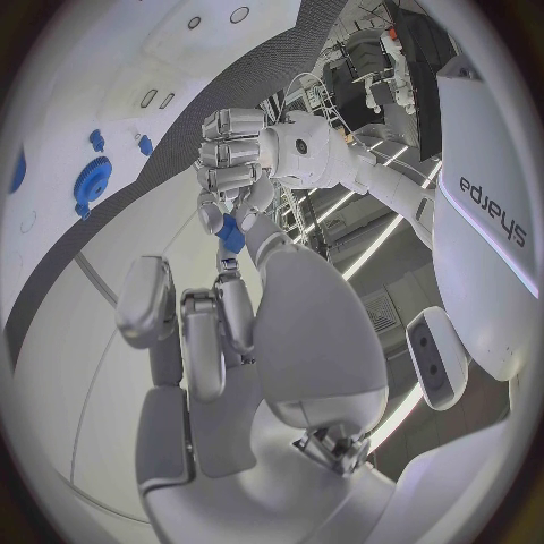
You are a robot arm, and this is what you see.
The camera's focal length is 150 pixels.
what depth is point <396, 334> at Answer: Approximately 1.959 meters
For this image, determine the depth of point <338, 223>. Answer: Approximately 3.443 meters
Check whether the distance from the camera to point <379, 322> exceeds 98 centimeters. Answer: Yep
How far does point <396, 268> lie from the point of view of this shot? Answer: Approximately 2.219 meters
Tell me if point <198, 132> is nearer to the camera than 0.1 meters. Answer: Nope
